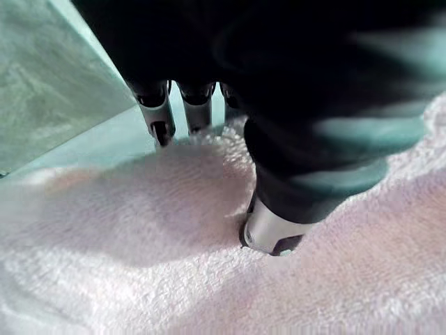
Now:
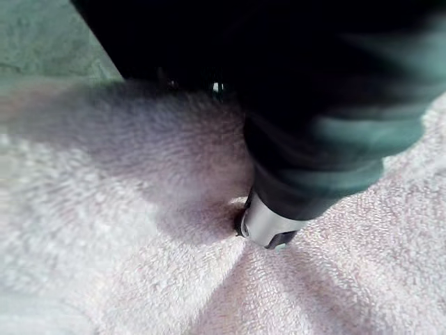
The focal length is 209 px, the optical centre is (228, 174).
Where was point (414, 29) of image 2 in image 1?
on the gripper
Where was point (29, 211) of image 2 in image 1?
out of view
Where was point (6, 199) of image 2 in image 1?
out of view
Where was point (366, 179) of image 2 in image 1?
on the gripper
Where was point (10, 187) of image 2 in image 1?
out of view
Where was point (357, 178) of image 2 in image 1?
on the gripper
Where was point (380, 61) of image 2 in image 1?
on the gripper
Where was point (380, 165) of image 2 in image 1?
on the gripper
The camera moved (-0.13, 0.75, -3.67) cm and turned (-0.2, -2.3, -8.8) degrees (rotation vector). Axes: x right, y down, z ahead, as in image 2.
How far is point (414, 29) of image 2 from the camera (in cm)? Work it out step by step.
Match in image 1: it moves with the camera, so can't triangulate
Depth ≈ 3.8 cm
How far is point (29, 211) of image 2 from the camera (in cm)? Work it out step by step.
Match in image 1: out of view, so can't triangulate
Depth ≈ 9.4 cm
